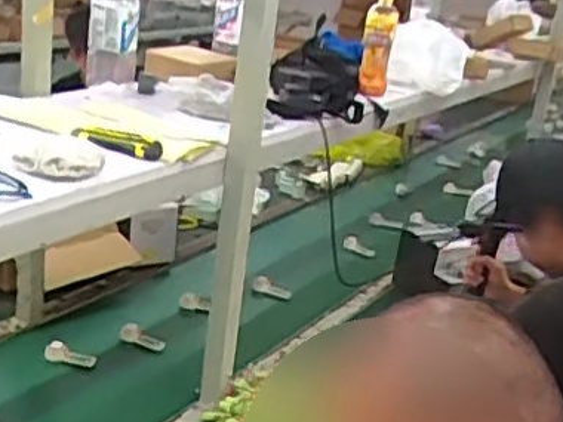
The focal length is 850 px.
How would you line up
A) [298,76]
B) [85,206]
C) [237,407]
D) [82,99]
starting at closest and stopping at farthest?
[85,206]
[237,407]
[82,99]
[298,76]

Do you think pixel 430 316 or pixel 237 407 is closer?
pixel 430 316

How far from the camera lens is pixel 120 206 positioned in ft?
3.813

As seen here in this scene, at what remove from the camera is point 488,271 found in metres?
1.859

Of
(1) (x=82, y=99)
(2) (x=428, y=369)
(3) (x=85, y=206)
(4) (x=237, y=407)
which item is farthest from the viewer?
(1) (x=82, y=99)

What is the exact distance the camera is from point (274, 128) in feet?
5.070

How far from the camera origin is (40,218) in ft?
3.174

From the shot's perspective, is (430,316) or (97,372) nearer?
(430,316)

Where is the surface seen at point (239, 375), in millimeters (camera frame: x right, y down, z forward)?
(-75, 292, 1508)

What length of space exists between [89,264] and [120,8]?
0.580 meters

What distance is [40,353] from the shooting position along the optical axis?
59.57 inches

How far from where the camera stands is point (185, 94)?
1.533 m

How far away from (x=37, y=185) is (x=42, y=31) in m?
0.501

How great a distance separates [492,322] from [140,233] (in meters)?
1.277

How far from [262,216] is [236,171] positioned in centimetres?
127.4

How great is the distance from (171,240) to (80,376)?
556 mm

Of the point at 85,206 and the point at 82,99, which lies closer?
the point at 85,206

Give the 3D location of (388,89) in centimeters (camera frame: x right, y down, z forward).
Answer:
(26.0, -29.6, 212.8)

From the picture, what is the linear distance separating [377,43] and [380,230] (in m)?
0.756

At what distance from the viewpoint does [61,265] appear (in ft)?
5.804

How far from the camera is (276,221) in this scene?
2599 mm

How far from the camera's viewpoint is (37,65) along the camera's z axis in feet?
5.025

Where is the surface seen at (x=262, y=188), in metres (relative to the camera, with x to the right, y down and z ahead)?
(-0.057, -0.068, 2.621)
